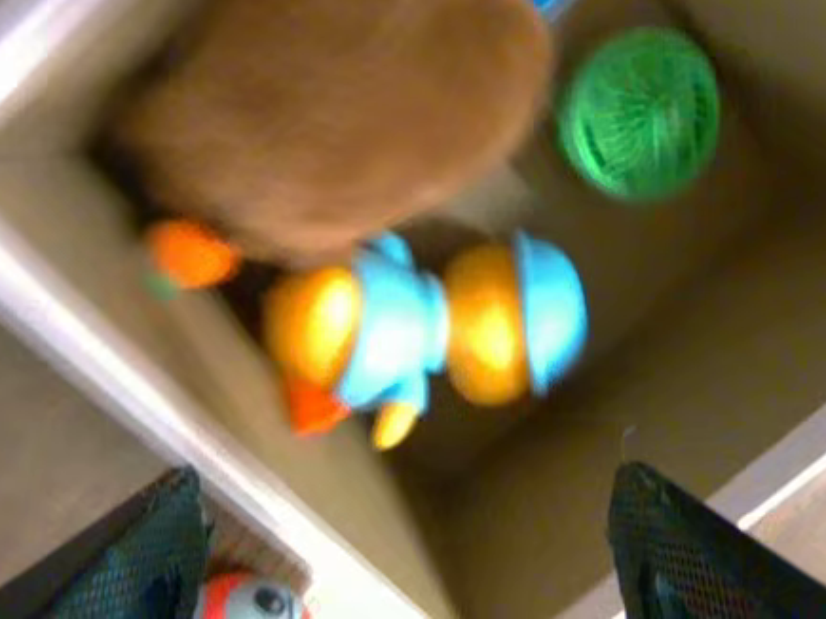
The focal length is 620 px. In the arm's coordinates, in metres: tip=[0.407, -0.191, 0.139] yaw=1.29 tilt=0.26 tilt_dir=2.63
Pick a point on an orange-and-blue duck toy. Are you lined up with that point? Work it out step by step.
Orange-and-blue duck toy: pixel (371, 325)
Going straight down, the gripper lands at: (392, 328)
Offset right in the image ≈ -0.007 m
Offset up in the image ≈ 0.001 m
Image right, in the arm's axes = (cos(yaw), sin(yaw)) = (cos(1.29), sin(1.29)) = (0.277, 0.961)
Image up, in the arm's axes = (-sin(yaw), cos(yaw)) = (-0.961, 0.277)
Move = offset right · image right + offset up · image up = -0.007 · (0.277, 0.961) + 0.001 · (-0.961, 0.277) = (-0.003, -0.006) m
Goal = tip + move = (0.407, -0.191) + (-0.003, -0.006) = (0.404, -0.197) m
Distance to move = √((-0.003)² + (-0.006)²) = 0.007 m
Lined up (within 0.02 m)? 0.007 < 0.02, so yes
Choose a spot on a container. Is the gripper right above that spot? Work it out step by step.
Container: pixel (788, 287)
Going straight down, the gripper lands at: (392, 328)
Offset right in the image ≈ 0.130 m
Offset up in the image ≈ 0.010 m
Image right, in the arm's axes = (cos(yaw), sin(yaw)) = (cos(1.29), sin(1.29)) = (0.277, 0.961)
Image up, in the arm's axes = (-sin(yaw), cos(yaw)) = (-0.961, 0.277)
Move = offset right · image right + offset up · image up = 0.130 · (0.277, 0.961) + 0.010 · (-0.961, 0.277) = (0.026, 0.128) m
Goal = tip + move = (0.407, -0.191) + (0.026, 0.128) = (0.433, -0.063) m
Distance to move = √(0.026² + 0.128²) = 0.131 m
Lined up (within 0.02 m)? 0.131 ≥ 0.02, so no
